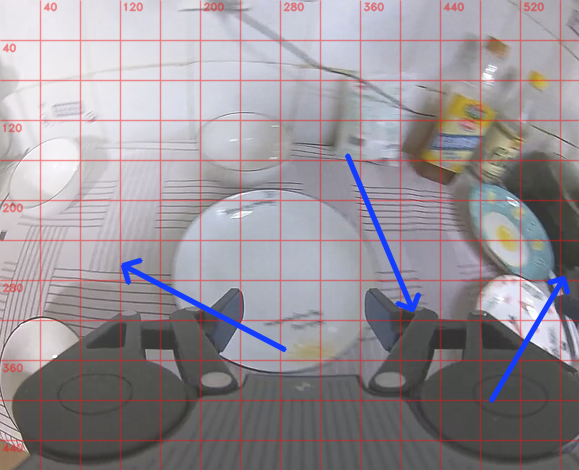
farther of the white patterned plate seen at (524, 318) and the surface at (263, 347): the white patterned plate seen at (524, 318)
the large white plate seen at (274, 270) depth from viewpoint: 30 centimeters
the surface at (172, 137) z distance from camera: 41 centimeters
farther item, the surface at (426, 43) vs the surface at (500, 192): the surface at (500, 192)
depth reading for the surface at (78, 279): 26 centimeters
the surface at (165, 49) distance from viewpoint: 29 centimeters
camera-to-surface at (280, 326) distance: 27 centimeters
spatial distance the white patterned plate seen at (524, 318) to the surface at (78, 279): 56 centimeters
